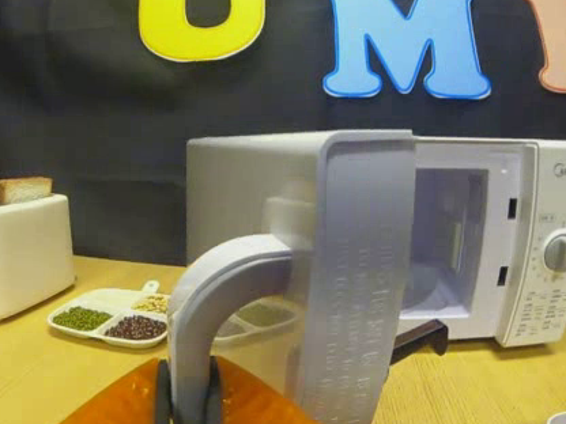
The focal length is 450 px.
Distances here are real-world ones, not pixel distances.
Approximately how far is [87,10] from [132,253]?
1.986 ft

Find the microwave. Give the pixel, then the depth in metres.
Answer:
[516, 223], 0.368 metres

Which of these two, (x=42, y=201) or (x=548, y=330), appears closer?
(x=548, y=330)

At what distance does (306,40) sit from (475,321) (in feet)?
2.083

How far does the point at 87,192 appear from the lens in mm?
820

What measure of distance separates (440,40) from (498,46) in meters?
0.128

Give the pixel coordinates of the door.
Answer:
[358,277]

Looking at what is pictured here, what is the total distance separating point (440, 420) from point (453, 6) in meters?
0.810

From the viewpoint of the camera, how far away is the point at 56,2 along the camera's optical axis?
79.3cm

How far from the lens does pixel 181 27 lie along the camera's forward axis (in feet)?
2.595

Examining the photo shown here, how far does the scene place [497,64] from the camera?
0.755 metres

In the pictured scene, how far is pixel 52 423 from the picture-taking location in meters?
0.279

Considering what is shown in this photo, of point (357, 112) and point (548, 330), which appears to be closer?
point (548, 330)

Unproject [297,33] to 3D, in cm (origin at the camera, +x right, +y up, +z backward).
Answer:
(4.0, 38.2, -77.9)

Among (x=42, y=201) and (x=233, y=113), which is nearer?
(x=42, y=201)

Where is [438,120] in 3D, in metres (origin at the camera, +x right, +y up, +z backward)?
(0.294, 0.186, -0.775)

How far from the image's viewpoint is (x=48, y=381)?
34.1 centimetres

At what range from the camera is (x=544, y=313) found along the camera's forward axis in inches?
14.89

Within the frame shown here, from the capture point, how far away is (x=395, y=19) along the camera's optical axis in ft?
2.498
